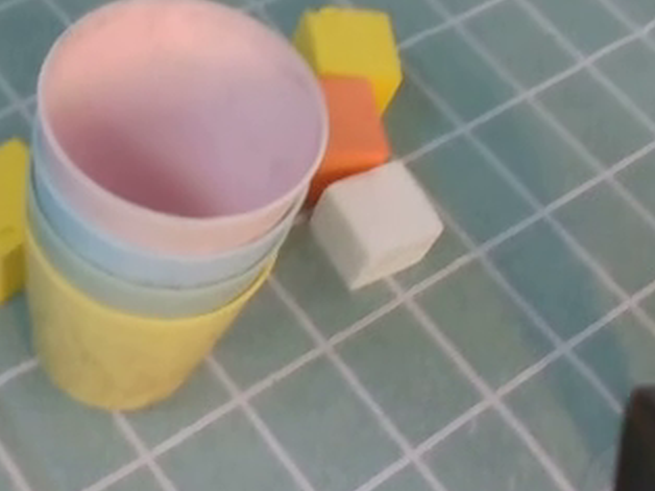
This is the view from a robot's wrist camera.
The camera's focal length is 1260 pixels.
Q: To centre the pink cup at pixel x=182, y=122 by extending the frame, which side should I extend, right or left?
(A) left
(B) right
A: (A) left
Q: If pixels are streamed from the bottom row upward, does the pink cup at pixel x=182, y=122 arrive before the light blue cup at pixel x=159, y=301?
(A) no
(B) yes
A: (A) no
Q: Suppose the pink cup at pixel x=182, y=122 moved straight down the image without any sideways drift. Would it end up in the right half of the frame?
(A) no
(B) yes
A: (A) no
